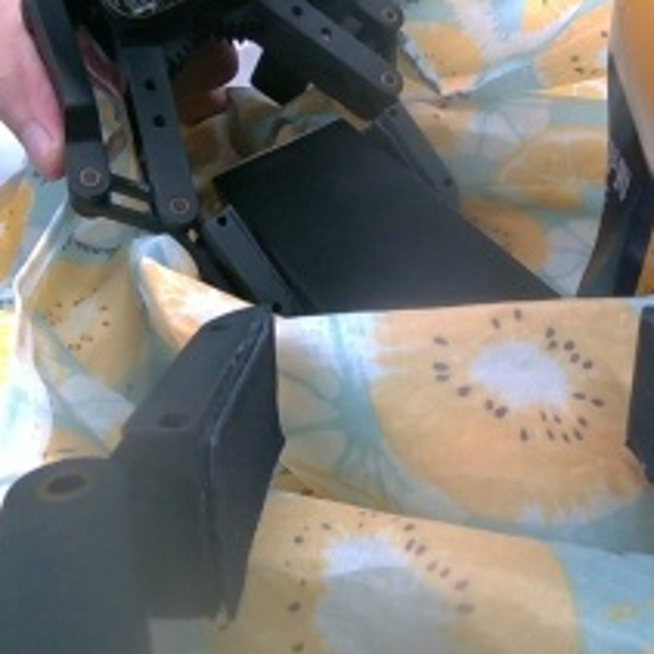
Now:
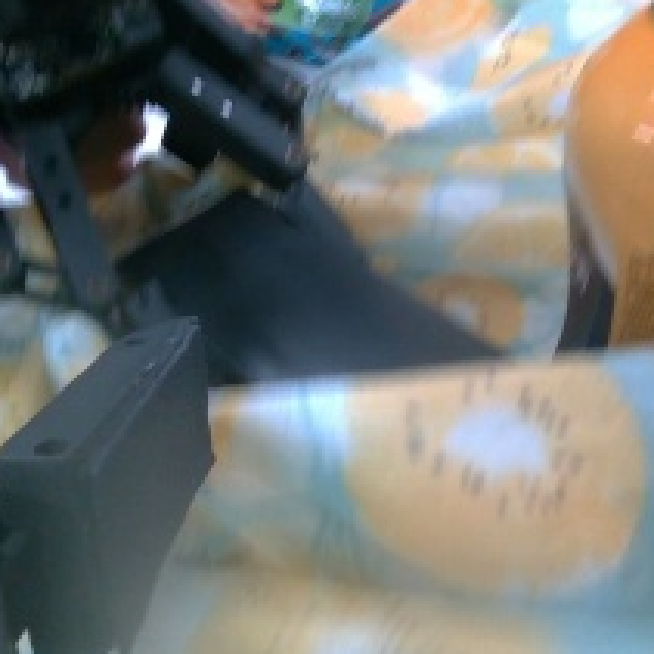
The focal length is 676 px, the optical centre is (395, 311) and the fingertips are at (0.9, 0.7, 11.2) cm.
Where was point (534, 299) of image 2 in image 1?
[559, 223]
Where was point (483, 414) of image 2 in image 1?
[509, 341]
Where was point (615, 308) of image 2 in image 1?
out of view
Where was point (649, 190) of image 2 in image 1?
out of view
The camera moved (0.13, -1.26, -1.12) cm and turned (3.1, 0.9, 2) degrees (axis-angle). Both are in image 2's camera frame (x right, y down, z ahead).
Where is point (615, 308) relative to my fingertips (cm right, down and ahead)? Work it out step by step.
Match in image 1: out of view, so can't triangulate
Estimated depth: about 13.9 cm
Right of the camera = (x - centre x) * depth / focal length = (615 - 395) * 13.9 / 676 = 4.5 cm
Down from the camera = (y - centre y) * depth / focal length = (308 - 311) * 13.9 / 676 = -0.1 cm
Offset = (right, down, depth) - fingertips = (4.5, -0.1, 13.9) - (0.9, 0.7, 11.2) = (3.6, -0.8, 2.7) cm
Would closing now pinch that exact spot? no
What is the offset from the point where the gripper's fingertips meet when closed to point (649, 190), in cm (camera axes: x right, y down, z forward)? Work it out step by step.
Match in image 1: out of view, so can't triangulate
Estimated depth: about 11.3 cm
Right of the camera = (x - centre x) * depth / focal length = (649 - 395) * 11.3 / 676 = 4.2 cm
Down from the camera = (y - centre y) * depth / focal length = (190 - 311) * 11.3 / 676 = -2.0 cm
Offset = (right, down, depth) - fingertips = (4.2, -2.0, 11.3) - (0.9, 0.7, 11.2) = (3.3, -2.7, 0.1) cm
Would closing now pinch that exact spot? no
